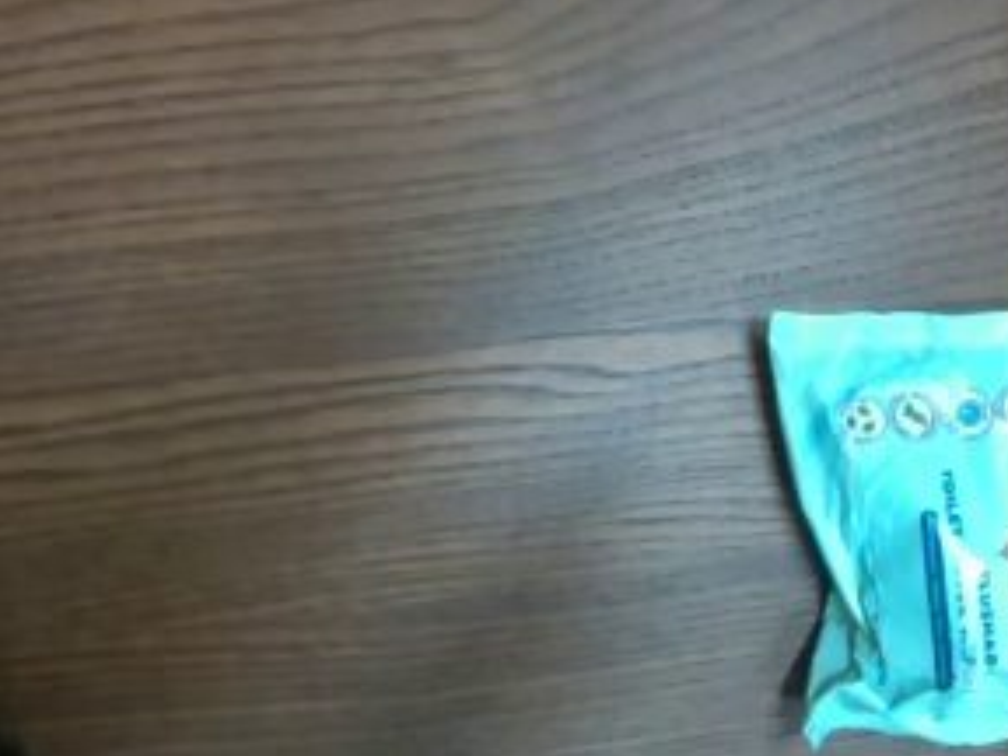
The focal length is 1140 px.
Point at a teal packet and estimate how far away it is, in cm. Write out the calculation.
Position in the image: (911, 390)
Endpoints: (912, 315), (926, 735)
Span in the image = sqrt((926 - 912)^2 + (735 - 315)^2) = 420 px
Actual span ≈ 12.1 cm
Depth = focal length * actual span / span in the image = 1140 * 12.1 / 420 = 32.8 cm
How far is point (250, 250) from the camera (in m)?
0.327
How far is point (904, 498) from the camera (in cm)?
31.8
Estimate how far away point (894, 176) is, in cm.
35.0
